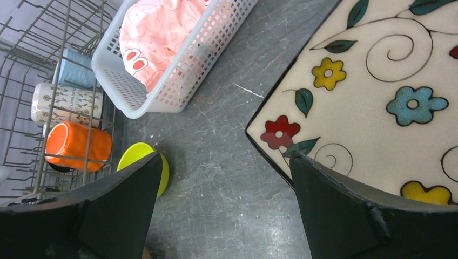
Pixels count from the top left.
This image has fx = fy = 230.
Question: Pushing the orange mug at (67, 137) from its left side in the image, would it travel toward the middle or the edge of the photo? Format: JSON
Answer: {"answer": "the middle"}

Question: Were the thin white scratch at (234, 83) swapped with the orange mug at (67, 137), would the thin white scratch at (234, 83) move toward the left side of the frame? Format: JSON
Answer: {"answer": "yes"}

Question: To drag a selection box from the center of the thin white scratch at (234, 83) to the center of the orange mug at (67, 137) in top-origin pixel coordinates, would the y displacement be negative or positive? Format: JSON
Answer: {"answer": "positive"}

